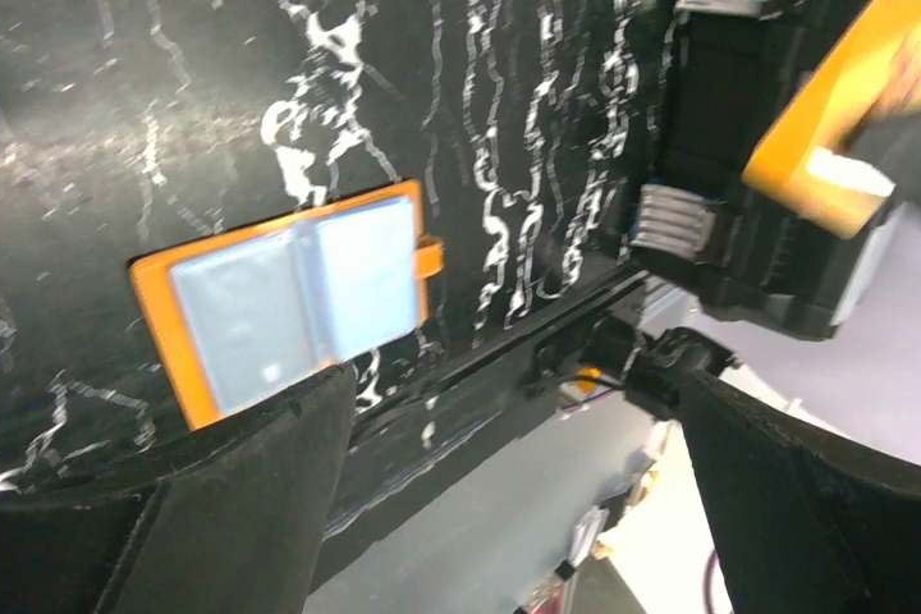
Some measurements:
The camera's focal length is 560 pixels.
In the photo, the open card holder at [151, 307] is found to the left of the gripper.
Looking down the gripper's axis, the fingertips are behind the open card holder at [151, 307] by 8.1 centimeters.
